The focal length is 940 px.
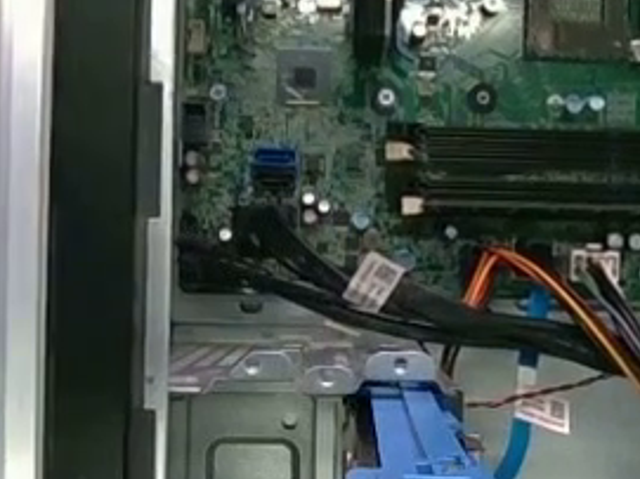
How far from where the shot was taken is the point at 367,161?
1.230ft

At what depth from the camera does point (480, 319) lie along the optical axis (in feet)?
1.016

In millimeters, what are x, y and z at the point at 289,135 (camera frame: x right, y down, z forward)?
(-12, -41, 375)

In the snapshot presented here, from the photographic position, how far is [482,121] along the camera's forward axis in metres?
0.377

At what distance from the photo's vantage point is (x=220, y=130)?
37.4 centimetres

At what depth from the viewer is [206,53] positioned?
1.229 feet

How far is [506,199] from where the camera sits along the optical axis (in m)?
0.362

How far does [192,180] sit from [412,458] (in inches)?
8.74

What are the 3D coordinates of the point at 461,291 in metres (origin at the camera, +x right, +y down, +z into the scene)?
(0.056, 0.021, 0.369)

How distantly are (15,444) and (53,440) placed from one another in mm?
192

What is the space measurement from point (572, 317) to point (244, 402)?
0.137 m

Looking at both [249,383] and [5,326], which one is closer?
[249,383]

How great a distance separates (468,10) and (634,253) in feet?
0.389

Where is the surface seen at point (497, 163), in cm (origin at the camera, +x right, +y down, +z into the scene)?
(7.0, -3.0, 36.8)

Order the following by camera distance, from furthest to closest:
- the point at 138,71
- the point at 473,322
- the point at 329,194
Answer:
the point at 329,194
the point at 473,322
the point at 138,71

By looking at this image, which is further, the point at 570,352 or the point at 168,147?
the point at 570,352

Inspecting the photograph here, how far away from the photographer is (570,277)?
13.78 inches

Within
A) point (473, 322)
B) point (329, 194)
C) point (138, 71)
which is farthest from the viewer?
point (329, 194)

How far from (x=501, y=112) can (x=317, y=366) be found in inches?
7.24

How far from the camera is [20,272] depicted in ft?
1.290

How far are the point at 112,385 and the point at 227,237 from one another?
5.97 inches

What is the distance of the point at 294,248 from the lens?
0.317m

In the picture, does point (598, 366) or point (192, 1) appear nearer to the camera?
point (598, 366)
